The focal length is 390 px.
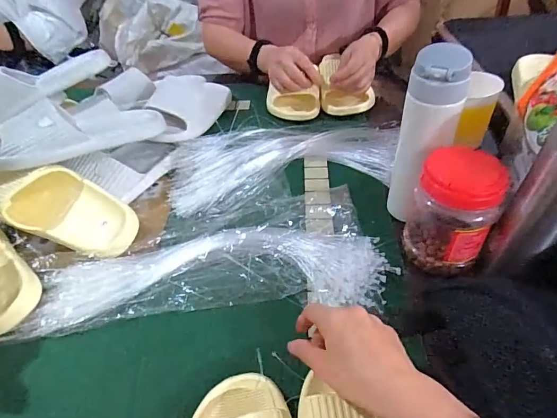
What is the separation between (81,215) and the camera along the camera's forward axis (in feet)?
1.698

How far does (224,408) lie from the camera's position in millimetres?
358

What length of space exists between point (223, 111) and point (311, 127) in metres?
0.186

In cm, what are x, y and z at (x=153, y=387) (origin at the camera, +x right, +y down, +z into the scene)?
(-12.6, 18.0, 39.3)

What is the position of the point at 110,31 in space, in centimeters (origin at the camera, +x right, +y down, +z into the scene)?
(-96.9, -102.5, 224.8)

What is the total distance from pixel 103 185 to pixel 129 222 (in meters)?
0.093

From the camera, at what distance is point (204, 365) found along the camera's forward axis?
41.2 cm

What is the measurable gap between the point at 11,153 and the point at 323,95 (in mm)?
532

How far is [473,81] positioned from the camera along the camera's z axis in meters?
0.487

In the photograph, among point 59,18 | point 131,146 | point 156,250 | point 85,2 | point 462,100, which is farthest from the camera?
point 85,2

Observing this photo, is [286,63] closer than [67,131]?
No

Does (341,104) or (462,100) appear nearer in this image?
(462,100)

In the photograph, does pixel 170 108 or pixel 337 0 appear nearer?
pixel 170 108

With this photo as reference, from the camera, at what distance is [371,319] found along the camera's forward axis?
345mm

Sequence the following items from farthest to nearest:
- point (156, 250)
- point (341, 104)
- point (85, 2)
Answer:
point (85, 2)
point (341, 104)
point (156, 250)

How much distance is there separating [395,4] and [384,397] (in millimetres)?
848

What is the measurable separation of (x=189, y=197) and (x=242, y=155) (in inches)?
4.51

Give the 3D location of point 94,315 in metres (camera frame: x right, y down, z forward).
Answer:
(-0.209, 0.121, 0.442)

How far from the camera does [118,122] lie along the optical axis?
0.578 m

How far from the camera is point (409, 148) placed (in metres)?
0.475

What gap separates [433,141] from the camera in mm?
457

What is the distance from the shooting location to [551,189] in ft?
1.245

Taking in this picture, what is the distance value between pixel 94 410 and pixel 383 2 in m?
0.913
